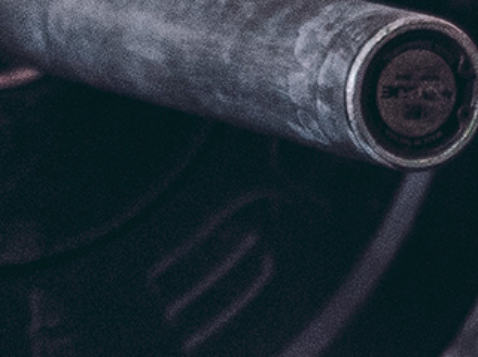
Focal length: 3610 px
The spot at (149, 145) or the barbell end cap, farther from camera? spot at (149, 145)
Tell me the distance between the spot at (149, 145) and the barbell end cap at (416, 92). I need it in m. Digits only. 0.25
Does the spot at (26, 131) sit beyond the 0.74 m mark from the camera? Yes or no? yes
